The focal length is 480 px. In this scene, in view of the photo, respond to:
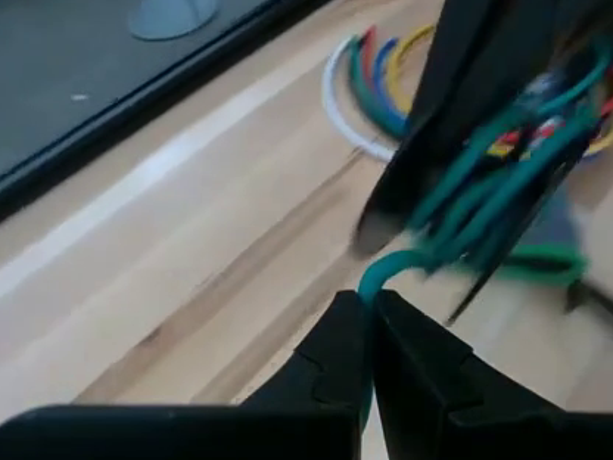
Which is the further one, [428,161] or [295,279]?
[295,279]

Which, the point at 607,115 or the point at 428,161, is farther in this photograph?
the point at 607,115

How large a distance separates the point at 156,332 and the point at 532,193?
199 millimetres

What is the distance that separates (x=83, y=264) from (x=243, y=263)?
0.097m

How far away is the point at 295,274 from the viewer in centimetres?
25.9

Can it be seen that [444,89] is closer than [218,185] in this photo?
Yes

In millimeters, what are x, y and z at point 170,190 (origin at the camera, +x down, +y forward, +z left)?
(-25, 308, 87)

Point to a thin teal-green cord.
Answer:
(482,196)

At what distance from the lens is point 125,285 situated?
10.59 inches

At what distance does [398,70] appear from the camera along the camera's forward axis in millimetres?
347

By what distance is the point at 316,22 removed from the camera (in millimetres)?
397

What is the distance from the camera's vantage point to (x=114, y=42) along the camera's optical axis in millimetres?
2055

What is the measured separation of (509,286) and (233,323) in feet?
0.463

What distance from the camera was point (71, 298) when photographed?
0.269 metres

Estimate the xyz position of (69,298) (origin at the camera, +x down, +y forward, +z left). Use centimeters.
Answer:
(3.9, 26.9, 13.3)

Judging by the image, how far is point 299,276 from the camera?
0.258 m

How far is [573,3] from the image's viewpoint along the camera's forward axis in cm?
9.9

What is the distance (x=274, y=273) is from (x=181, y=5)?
221.9 centimetres
